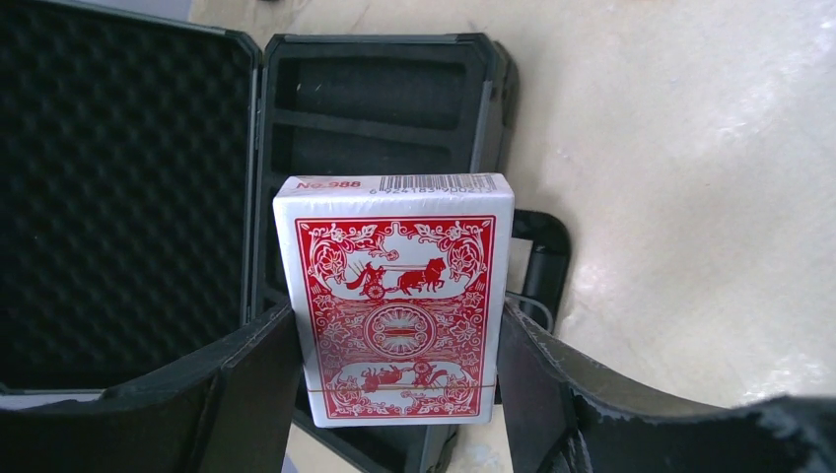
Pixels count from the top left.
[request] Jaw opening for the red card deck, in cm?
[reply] 6.2
